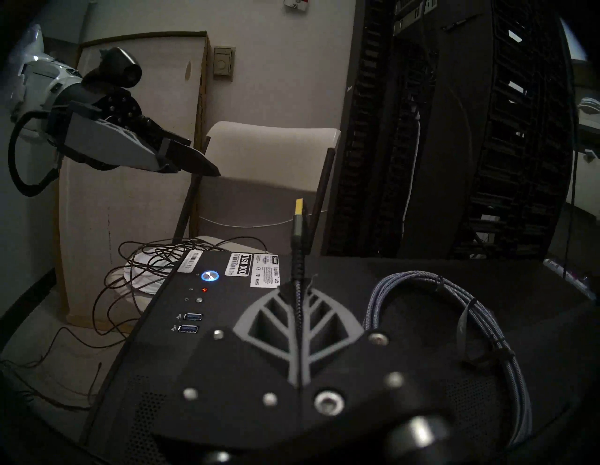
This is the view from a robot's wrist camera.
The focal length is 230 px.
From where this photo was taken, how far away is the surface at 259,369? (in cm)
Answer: 5.9
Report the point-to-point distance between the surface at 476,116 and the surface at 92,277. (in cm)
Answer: 134.8
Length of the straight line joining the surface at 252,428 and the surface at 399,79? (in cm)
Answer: 111.2
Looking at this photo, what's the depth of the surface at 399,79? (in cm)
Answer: 84.4
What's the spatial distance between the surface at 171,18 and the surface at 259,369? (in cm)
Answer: 127.4
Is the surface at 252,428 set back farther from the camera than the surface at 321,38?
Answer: No.
